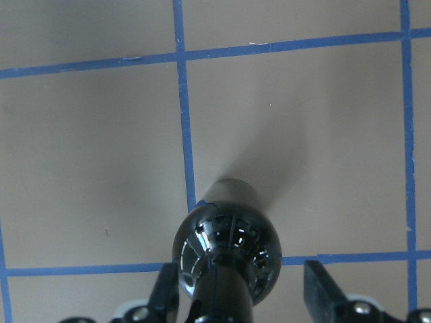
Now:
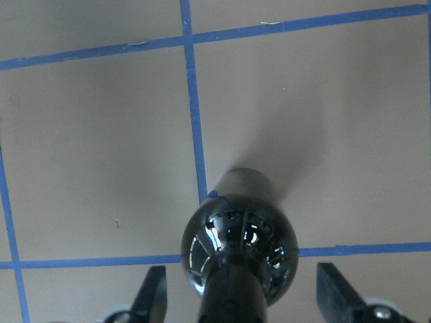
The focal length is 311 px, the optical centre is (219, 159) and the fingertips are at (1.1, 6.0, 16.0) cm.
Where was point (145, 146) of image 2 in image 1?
[136, 156]
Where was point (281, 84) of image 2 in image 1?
[267, 100]
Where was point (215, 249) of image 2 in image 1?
[205, 250]
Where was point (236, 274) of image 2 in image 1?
[225, 273]
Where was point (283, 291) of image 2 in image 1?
[266, 292]
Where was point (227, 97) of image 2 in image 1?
[216, 112]
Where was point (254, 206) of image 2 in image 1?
[241, 211]
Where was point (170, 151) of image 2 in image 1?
[160, 161]
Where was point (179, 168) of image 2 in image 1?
[169, 178]
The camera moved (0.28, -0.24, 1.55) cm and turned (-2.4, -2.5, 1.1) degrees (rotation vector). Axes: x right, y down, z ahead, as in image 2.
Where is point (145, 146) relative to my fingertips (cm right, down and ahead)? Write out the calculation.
In image 1: (136, 156)
Lens distortion: small
Corrected for the turn = (136, 156) rotated by (2.4, 2.5, -1.1) degrees = (150, 145)
Parallax in x = 150 - 145 = 5 px, too small to triangulate
Depth by eye ≈ 34.6 cm
Right of the camera = (x - centre x) · depth / focal length = (145 - 219) · 34.6 / 311 = -8.2 cm
Down from the camera = (y - centre y) · depth / focal length = (146 - 159) · 34.6 / 311 = -1.4 cm
From the fingertips = (right, down, depth) - fingertips = (-8.2, -1.4, 34.6) - (1.1, 6.0, 16.0) = (-9.3, -7.4, 18.6) cm
Would closing now pinch that exact spot? no
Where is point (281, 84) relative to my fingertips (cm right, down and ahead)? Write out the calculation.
In image 1: (267, 100)
Lens distortion: small
Corrected for the turn = (267, 100) rotated by (2.4, 2.5, -1.1) degrees = (280, 85)
Parallax in x = 280 - 281 = -1 px, too small to triangulate
Depth by eye ≈ 32.2 cm
Right of the camera = (x - centre x) · depth / focal length = (281 - 219) · 32.2 / 311 = 6.4 cm
Down from the camera = (y - centre y) · depth / focal length = (84 - 159) · 32.2 / 311 = -7.8 cm
From the fingertips = (right, down, depth) - fingertips = (6.4, -7.8, 32.2) - (1.1, 6.0, 16.0) = (5.3, -13.8, 16.2) cm
Would closing now pinch that exact spot? no
